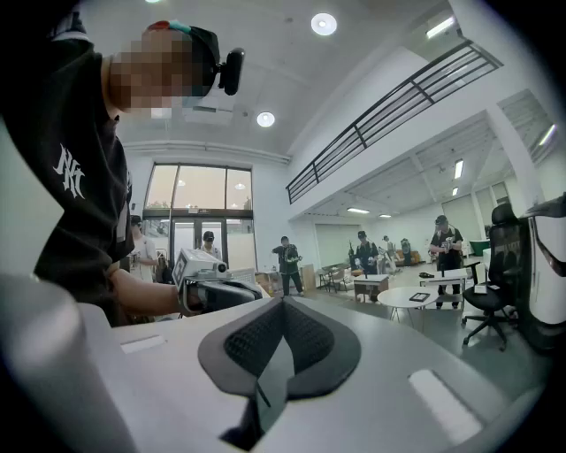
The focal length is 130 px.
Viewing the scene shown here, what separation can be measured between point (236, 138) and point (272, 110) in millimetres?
1641

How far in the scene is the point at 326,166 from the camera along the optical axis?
3.136m

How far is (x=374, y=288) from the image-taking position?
2.064 metres

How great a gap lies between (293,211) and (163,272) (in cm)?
425.3

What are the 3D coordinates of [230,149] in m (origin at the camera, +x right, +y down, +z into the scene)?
(-1.820, -2.733, 4.046)

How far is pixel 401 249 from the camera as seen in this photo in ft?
15.995

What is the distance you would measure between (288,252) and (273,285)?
102.2 centimetres

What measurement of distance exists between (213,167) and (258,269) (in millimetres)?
3848

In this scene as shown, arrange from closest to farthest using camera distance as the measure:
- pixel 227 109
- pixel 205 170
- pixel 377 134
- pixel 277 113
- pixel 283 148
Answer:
pixel 377 134, pixel 227 109, pixel 277 113, pixel 205 170, pixel 283 148

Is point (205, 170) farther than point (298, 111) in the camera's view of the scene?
Yes

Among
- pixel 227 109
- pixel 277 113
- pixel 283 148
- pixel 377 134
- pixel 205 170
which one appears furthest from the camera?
pixel 283 148

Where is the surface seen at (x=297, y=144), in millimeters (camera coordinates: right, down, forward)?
(506, -2963, 4218)

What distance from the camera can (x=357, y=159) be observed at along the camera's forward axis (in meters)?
2.190

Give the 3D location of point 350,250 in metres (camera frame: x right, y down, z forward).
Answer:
(3.100, 0.999, 5.721)

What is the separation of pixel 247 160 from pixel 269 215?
2193 millimetres

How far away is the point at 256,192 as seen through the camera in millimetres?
4481

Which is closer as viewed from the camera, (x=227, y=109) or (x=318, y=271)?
(x=227, y=109)

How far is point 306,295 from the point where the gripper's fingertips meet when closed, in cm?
404.1

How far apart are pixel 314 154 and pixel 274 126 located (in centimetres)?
173.8

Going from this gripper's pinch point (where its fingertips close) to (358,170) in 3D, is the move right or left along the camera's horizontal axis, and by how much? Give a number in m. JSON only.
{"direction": "right", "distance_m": 1.426}

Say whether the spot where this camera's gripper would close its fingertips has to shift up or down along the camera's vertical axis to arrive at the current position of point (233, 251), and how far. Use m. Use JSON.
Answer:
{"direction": "down", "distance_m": 0.651}

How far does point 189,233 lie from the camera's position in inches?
138.43

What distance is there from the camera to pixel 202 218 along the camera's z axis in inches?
148.23

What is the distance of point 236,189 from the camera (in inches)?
173.48

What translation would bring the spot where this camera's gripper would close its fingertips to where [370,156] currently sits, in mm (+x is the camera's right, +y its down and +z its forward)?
(1557, -1342, 1833)

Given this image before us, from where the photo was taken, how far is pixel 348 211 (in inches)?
204.32

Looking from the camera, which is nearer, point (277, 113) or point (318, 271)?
point (277, 113)
